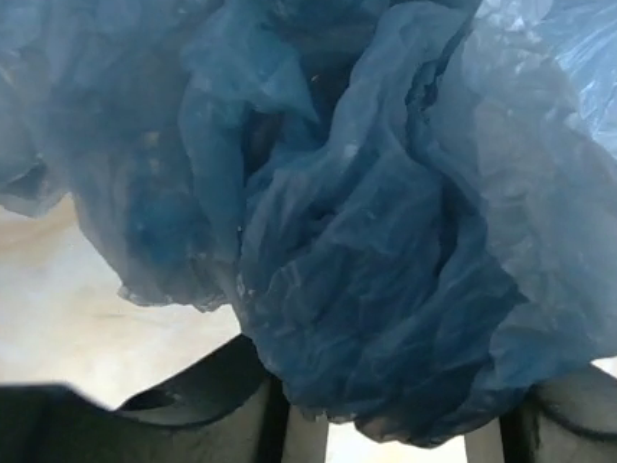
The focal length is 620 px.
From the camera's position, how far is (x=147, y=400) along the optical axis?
3.02 inches

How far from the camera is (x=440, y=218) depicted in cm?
8.4

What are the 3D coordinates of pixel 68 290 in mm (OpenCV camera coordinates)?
(-59, 14, 165)

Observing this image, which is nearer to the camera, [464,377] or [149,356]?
[464,377]

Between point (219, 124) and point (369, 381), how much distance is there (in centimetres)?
4.0

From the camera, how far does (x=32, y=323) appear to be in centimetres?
16.4

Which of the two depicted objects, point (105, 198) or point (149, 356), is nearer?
point (105, 198)

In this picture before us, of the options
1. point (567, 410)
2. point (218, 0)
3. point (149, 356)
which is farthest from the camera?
point (149, 356)

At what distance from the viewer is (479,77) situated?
0.08m

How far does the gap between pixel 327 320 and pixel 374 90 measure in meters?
0.03

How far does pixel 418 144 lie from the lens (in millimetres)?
83

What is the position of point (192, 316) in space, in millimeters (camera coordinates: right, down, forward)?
(-32, 24, 185)

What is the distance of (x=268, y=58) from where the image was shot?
0.09 metres

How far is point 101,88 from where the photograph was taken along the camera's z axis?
0.09m

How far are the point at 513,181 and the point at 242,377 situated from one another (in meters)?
0.04

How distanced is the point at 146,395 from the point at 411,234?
39 mm

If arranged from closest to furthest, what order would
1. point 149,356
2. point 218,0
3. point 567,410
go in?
1. point 567,410
2. point 218,0
3. point 149,356

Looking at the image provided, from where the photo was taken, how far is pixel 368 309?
8.4 centimetres

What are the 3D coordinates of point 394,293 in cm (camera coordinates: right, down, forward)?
(1.2, 0.8, 8.5)

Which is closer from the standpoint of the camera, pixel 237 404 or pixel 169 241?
pixel 237 404

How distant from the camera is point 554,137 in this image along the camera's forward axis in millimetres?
78

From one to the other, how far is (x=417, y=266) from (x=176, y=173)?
3.7cm
